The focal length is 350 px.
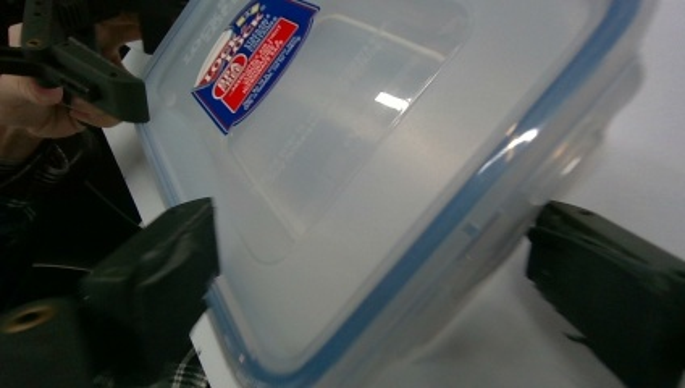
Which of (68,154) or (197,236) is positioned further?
(68,154)

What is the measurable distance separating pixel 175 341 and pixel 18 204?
0.370 m

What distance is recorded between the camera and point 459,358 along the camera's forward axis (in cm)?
12.1

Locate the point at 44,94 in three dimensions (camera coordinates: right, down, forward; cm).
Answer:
(-17.9, -6.0, 21.0)

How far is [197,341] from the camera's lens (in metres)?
0.190

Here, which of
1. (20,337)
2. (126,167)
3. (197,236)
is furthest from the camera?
(126,167)

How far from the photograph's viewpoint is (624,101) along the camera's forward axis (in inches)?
4.71

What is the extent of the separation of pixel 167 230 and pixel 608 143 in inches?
5.41

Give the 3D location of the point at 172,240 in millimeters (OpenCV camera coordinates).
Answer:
(-33, 9, 69)

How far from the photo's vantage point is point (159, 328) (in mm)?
63

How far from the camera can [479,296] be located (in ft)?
0.408

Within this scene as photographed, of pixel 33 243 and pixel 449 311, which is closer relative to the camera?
pixel 449 311

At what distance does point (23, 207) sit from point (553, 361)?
42.7 cm

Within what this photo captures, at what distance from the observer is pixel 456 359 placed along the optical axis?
12.1 cm

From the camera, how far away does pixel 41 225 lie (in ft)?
1.148

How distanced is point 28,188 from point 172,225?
13.82 inches

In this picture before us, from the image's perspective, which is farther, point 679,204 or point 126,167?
point 126,167

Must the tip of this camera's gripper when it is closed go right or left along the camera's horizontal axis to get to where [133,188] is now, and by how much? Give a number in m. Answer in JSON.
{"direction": "left", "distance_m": 0.183}

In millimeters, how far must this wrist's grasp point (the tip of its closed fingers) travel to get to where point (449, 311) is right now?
50

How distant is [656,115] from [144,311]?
15.4 centimetres

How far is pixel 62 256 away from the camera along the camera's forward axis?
0.382 meters

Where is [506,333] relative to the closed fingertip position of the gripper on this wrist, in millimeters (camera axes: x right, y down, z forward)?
(46, 40, 4)

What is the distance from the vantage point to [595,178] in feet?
0.385

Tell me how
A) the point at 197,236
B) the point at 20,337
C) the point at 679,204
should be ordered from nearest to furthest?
the point at 20,337
the point at 197,236
the point at 679,204

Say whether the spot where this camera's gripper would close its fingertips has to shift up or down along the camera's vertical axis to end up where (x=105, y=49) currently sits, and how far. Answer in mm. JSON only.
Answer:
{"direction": "up", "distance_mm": 100}

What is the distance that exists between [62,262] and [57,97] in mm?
253

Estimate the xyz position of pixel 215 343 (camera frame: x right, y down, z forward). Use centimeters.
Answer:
(-6.6, 7.9, 18.3)
